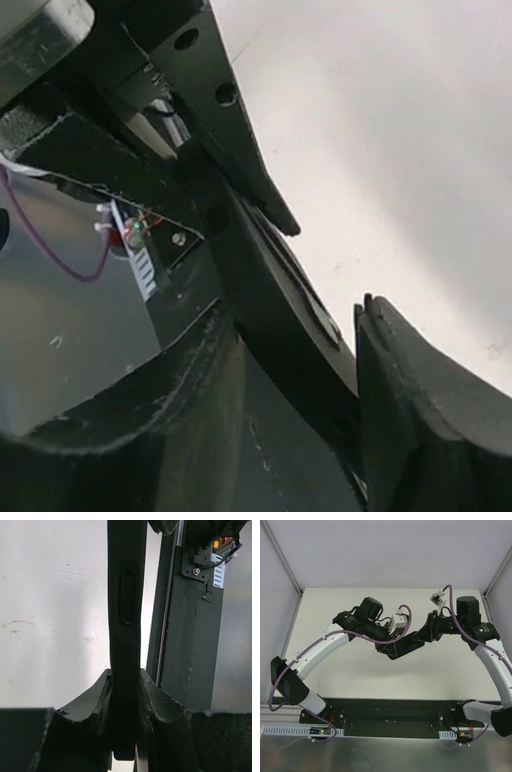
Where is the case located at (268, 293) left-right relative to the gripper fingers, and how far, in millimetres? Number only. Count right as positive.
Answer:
-8
